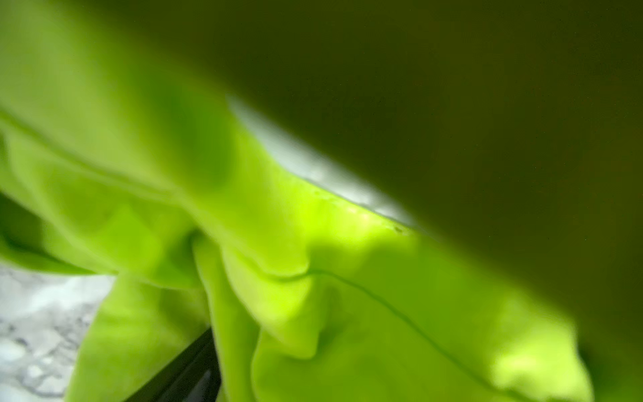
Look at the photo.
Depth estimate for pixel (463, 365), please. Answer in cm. 7.3
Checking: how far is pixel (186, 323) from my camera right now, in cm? 8.9
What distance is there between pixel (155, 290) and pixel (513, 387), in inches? 5.6
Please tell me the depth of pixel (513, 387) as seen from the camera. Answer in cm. 8.4
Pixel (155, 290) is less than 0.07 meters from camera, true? No.
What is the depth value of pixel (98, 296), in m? 0.101
